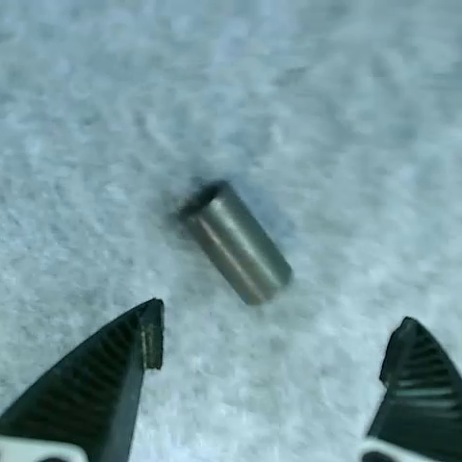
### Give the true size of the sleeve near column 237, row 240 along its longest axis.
0.038 m.

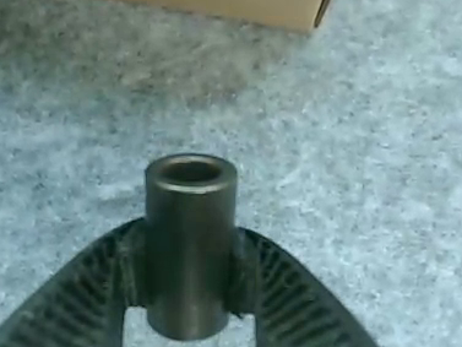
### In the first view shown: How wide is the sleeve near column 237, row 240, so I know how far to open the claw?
0.018 m.

